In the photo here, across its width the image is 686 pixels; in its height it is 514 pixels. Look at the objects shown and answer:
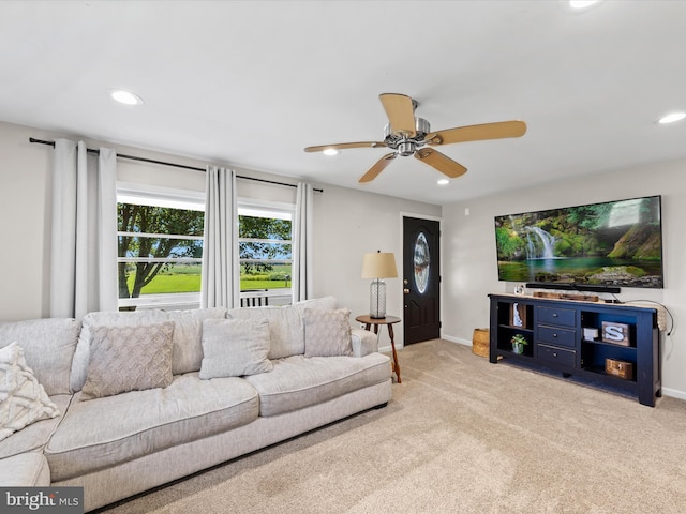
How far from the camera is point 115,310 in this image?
8.87 ft

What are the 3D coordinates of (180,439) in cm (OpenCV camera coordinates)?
(-97, 109, 189)

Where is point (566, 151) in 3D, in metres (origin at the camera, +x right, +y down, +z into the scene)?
(2.10, -0.99, 2.97)

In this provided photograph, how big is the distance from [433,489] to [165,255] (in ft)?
9.84

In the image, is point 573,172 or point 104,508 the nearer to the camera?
point 104,508

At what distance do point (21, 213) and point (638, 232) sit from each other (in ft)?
18.6

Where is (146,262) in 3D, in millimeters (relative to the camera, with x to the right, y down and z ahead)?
(-1904, 57, 3061)

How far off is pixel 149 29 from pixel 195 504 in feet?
8.11

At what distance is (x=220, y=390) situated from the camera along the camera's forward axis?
7.13 ft

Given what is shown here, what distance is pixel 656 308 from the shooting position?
3.06m

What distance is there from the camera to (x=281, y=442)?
2.38 m

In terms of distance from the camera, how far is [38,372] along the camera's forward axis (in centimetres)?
209

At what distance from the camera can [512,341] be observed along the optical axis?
13.7ft

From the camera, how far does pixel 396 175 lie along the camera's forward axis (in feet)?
12.3

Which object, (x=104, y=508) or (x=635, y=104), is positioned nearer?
(x=104, y=508)

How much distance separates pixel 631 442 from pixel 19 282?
4.82 m

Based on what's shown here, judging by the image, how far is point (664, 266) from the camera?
3.24 m

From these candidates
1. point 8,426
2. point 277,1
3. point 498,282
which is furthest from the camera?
point 498,282

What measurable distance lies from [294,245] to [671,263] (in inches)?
156

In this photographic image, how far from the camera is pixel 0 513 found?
4.00 ft

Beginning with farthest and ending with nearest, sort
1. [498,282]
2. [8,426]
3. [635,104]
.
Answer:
[498,282], [635,104], [8,426]

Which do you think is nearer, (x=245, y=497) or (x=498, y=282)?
(x=245, y=497)

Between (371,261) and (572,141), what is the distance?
7.20ft
